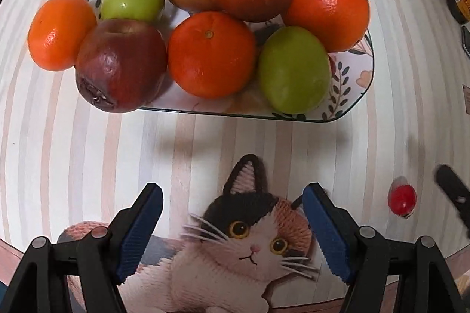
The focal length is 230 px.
Input: Identify whichever of the small red fruit at (x=401, y=197) and the apple at (x=120, y=66) lies farther from the camera.
Output: small red fruit
Input: How much jaw opening does the small orange fruit at (x=212, y=49) require (mm)? Roughly is fine. Leave out the unit.
Output: 59
Input: At what distance from the camera does the small orange fruit at (x=212, y=49) appear (mm)? Roughly is fine. Leave out the unit.
Output: 138
Input: Can you measure the small orange fruit at (x=212, y=49) to the apple at (x=120, y=66) (mm)? Roughly is fine. Leave out the unit.
Output: 57
